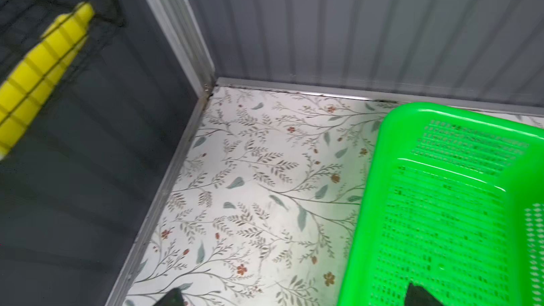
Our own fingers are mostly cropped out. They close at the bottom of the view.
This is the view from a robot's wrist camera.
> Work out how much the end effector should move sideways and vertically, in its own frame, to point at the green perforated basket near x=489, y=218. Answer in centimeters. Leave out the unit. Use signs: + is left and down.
-29.8, 12.7
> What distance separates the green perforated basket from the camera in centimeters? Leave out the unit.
34.3
